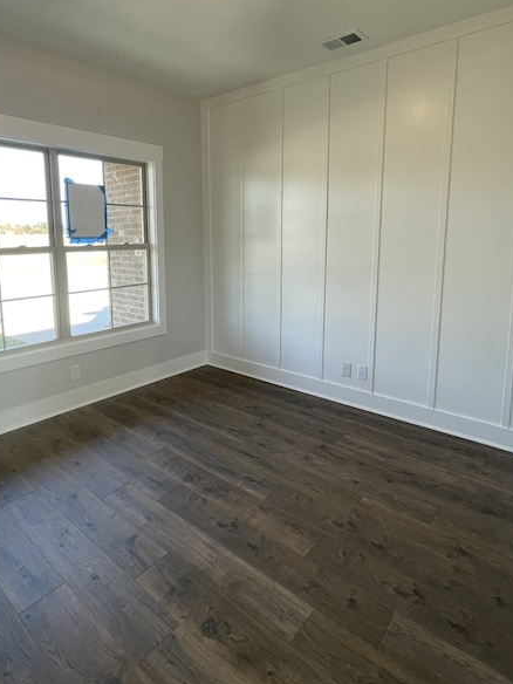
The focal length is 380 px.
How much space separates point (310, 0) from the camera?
1943mm

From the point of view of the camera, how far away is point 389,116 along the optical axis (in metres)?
2.63

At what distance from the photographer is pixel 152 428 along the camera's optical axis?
288 cm

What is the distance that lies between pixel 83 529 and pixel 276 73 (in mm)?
3473

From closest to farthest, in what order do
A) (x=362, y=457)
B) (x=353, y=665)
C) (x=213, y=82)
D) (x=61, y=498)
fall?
(x=353, y=665) < (x=61, y=498) < (x=362, y=457) < (x=213, y=82)

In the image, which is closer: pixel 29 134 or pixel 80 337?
pixel 29 134

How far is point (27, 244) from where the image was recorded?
8.84ft

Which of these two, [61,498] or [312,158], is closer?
[61,498]

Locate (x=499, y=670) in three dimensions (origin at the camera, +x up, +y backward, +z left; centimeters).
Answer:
(-104, -148, -77)

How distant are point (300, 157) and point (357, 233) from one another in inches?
33.0

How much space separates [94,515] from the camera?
2.03 metres

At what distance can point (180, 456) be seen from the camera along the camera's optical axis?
2.55m

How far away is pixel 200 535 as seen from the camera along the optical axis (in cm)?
193

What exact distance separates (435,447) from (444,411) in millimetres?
303

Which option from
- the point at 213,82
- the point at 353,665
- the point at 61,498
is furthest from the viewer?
the point at 213,82

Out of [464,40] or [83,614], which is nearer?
[83,614]

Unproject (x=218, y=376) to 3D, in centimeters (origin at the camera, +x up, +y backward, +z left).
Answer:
(-31, -396, 41)

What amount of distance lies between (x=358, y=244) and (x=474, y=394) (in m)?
1.30

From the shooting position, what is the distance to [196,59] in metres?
2.61

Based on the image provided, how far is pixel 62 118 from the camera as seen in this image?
8.44 ft

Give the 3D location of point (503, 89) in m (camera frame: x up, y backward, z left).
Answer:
(1.55, -2.23, -1.49)

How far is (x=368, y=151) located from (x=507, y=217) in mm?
1032

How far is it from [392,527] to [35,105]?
11.2ft
